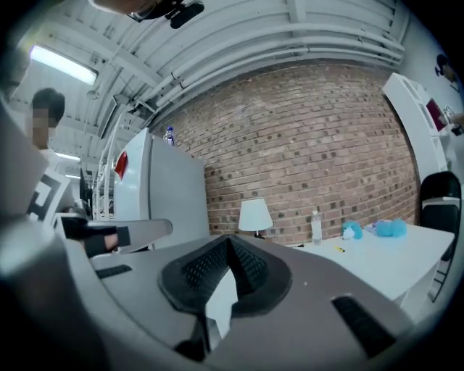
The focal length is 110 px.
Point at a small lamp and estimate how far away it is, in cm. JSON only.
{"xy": [255, 218], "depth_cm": 57.5}
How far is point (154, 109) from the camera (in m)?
1.240
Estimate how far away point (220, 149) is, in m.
0.958
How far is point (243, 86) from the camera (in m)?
0.942
